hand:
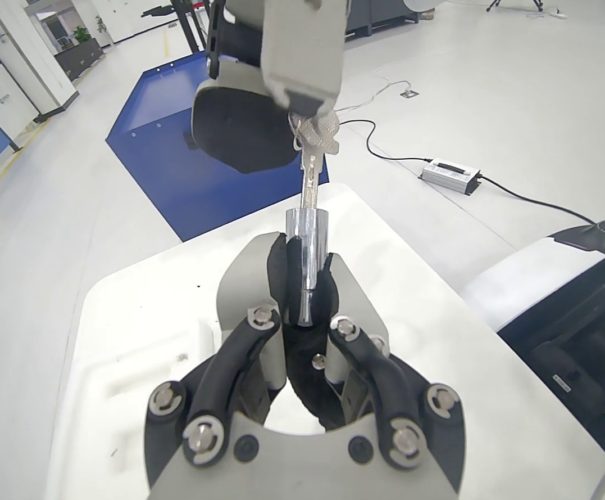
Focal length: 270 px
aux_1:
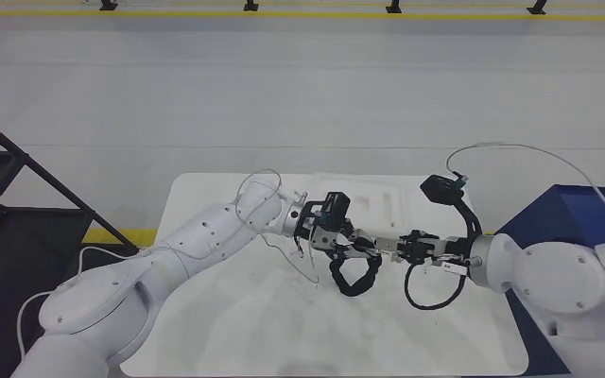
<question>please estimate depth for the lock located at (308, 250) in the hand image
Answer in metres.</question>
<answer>~0.11 m</answer>
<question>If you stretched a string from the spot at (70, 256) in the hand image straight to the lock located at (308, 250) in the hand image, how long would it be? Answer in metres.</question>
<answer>~2.18 m</answer>
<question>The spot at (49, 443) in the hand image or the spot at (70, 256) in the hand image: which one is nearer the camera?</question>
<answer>the spot at (49, 443) in the hand image</answer>
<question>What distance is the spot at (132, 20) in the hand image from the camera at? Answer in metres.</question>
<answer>~5.54 m</answer>
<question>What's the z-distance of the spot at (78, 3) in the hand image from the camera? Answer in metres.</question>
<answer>~5.00 m</answer>
